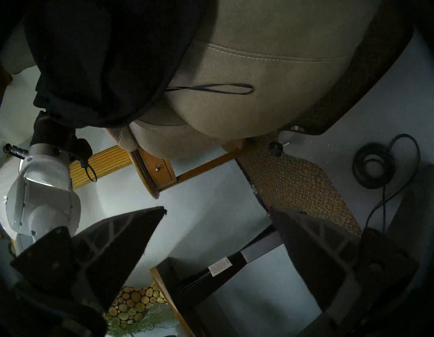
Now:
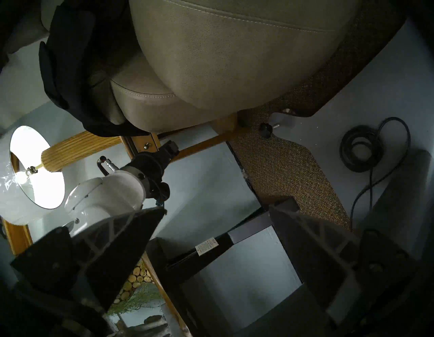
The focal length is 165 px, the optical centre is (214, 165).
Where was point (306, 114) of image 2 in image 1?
[316, 132]
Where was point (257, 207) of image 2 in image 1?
[269, 223]
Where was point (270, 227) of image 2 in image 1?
[284, 243]
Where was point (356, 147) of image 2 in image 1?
[368, 164]
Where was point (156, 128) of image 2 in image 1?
[170, 155]
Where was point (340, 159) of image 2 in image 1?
[353, 176]
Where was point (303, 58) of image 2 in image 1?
[315, 86]
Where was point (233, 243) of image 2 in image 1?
[247, 262]
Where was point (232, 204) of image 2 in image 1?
[244, 221]
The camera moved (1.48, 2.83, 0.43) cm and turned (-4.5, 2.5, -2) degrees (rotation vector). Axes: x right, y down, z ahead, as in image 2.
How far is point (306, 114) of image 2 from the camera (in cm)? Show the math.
Match in image 1: (316, 132)
Lens distortion: too large to triangulate
Depth by eye ≈ 57.9 cm
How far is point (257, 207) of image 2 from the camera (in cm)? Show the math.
Match in image 1: (269, 223)
Lens distortion: small
With the camera's turn undone = (269, 223) rotated by (4.5, -2.5, 2) degrees = (258, 210)
Shift in y = 210 - 207 = 3 px, too small to triangulate
Depth by eye ≈ 117.8 cm
